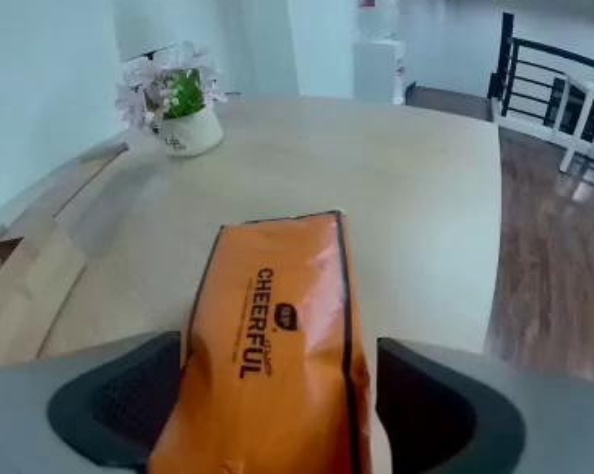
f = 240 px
1. Work out how far pixel 469,143 is from the camera's viewpoint.
The distance between the lens and pixel 469,143 is 14 inches.
2. Which has the larger depth value, the orange tissue pack @ 276,361 or pixel 499,325?
Out of the orange tissue pack @ 276,361 and pixel 499,325, the one further from the camera is pixel 499,325.
3. Give the depth of pixel 101,275 relative to the camera.
Pixel 101,275 sits 9 inches from the camera.
4. What distance is there between pixel 499,325 and pixel 469,143?
From pixel 499,325 to pixel 469,143 it is 37 inches.
5. Pixel 458,83 vs pixel 172,377: is the first one nearer the camera?
No.
6. distance from camera to pixel 129,52?
From where the picture was taken, pixel 129,52 is about 17 inches away.
7. How far from the camera would you say pixel 426,314 is?
Pixel 426,314 lies at roughly 7 inches from the camera.
